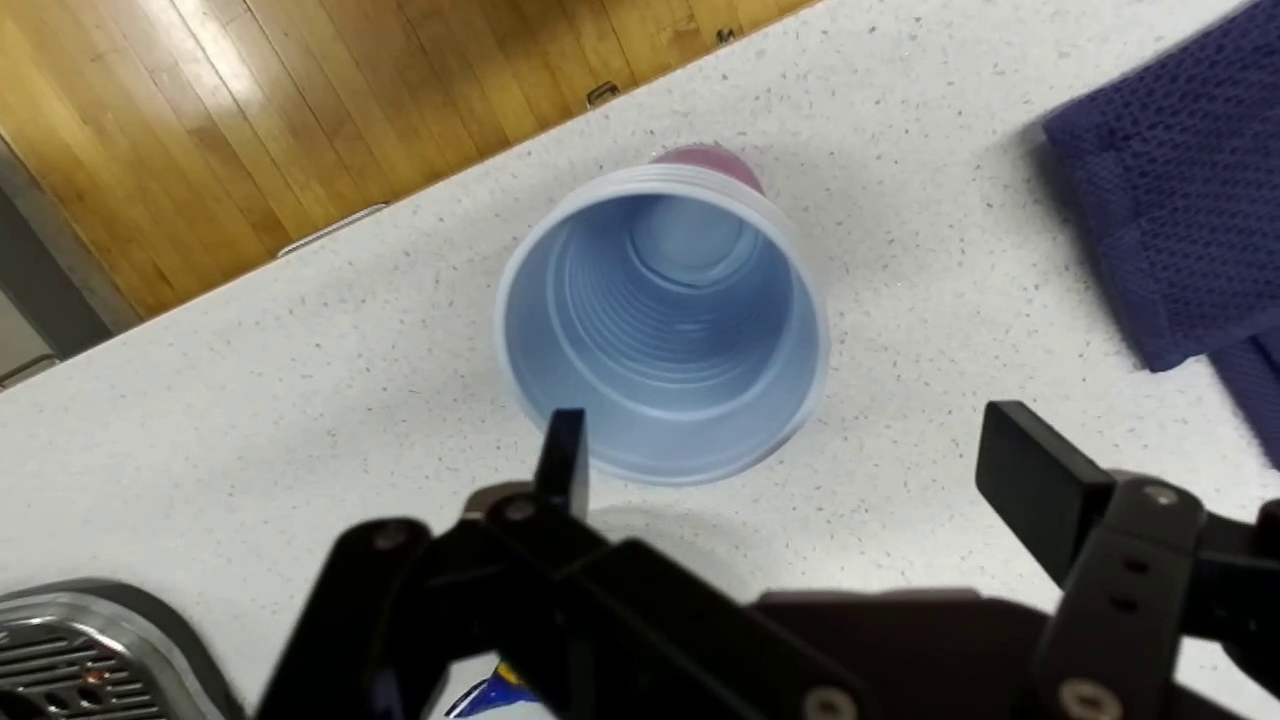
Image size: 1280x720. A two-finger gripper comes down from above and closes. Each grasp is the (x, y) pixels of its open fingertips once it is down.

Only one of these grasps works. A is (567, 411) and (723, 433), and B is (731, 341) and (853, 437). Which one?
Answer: B

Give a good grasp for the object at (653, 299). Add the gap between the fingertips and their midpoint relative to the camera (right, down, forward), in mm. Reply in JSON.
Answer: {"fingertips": [[674, 106], [676, 233]], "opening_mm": 37, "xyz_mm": [9, -56, 217]}

